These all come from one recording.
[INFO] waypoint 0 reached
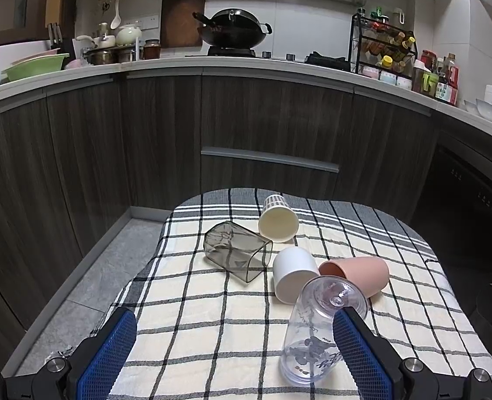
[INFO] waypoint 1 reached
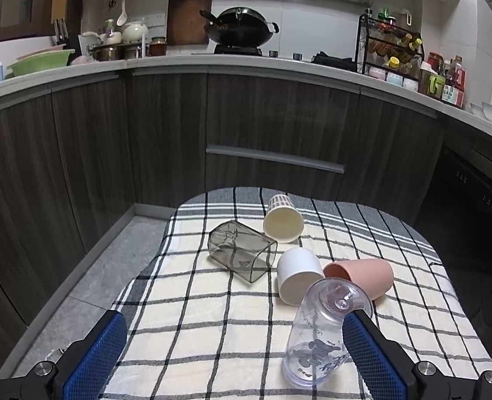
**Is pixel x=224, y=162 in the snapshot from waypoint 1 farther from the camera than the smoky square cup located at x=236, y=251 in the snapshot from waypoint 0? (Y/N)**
Y

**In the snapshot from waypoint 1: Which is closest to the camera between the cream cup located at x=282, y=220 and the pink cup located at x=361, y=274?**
the pink cup

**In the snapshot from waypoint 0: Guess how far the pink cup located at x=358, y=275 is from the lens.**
34.1 centimetres

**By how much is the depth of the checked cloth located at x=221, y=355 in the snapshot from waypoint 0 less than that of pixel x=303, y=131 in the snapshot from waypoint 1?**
77.0 centimetres

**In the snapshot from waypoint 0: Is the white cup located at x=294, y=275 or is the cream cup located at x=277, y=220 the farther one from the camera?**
the cream cup

